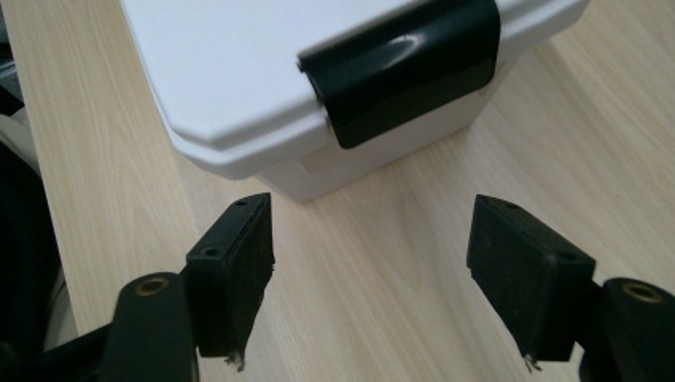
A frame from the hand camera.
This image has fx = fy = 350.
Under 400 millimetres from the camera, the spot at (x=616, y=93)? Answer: yes
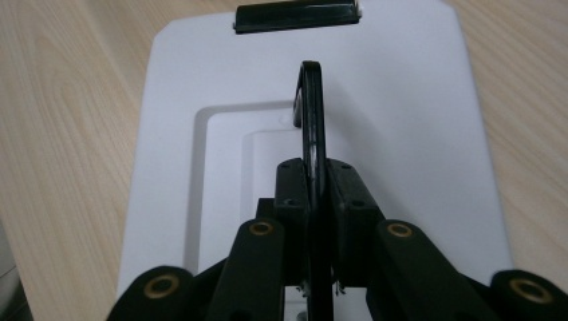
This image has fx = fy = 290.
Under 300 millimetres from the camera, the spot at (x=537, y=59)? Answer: yes
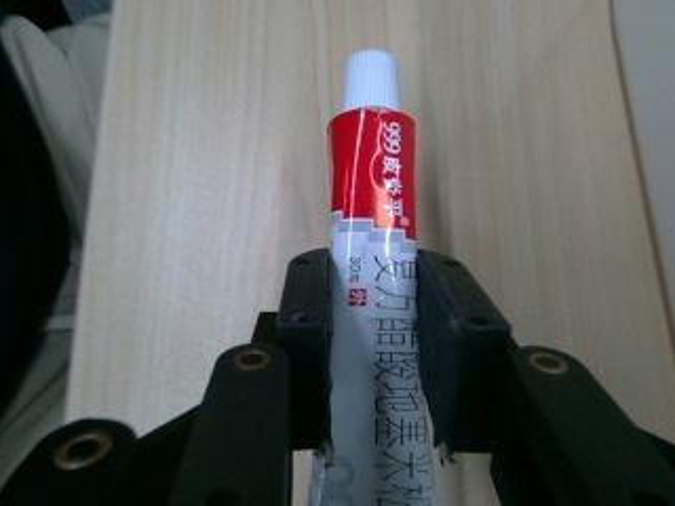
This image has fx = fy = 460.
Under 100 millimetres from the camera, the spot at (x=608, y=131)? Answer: no
